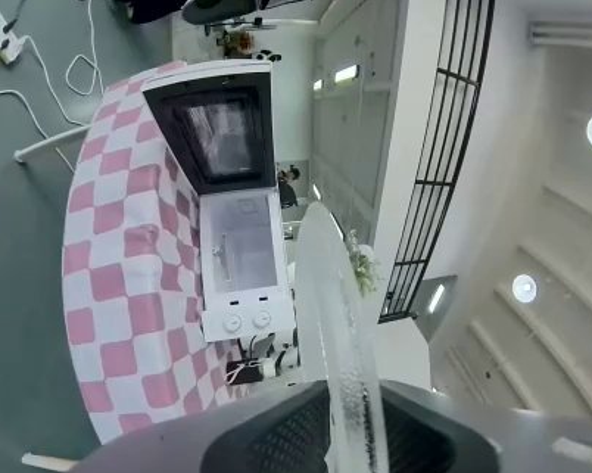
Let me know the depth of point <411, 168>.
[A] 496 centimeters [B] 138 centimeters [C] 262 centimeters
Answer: C
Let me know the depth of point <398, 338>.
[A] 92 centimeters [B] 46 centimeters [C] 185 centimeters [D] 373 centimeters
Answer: D
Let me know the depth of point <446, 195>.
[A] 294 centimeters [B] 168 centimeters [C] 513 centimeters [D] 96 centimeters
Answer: A
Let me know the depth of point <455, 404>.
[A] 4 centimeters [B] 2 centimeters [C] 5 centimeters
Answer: C
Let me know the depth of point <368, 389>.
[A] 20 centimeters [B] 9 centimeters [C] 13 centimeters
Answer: B
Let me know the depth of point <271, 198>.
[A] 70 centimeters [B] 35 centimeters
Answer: A
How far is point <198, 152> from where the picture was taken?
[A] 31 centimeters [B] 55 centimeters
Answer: B
